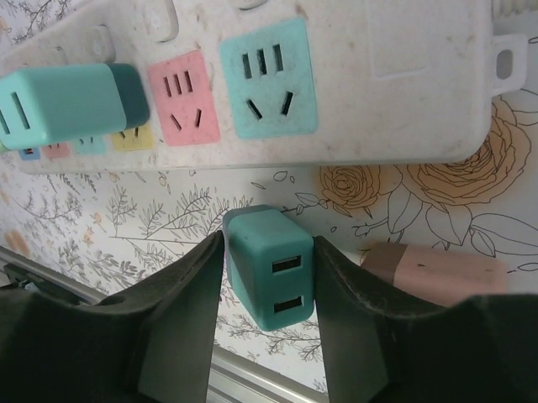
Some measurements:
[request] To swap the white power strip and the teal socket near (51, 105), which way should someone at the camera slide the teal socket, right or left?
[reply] right
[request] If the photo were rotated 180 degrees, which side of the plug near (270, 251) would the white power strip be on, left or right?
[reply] left
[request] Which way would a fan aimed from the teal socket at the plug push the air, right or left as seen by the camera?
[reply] right
